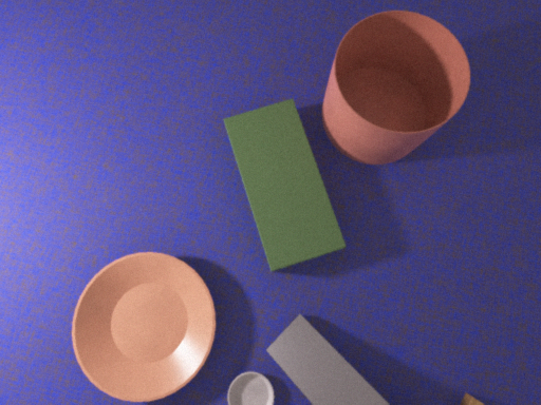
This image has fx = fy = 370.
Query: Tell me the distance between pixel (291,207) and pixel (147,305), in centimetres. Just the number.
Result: 20.1
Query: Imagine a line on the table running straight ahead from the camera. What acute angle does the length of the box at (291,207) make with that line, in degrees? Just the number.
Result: 17
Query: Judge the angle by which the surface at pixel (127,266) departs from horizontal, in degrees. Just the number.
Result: 33
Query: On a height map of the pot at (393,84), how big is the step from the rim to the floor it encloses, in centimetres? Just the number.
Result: 10.2
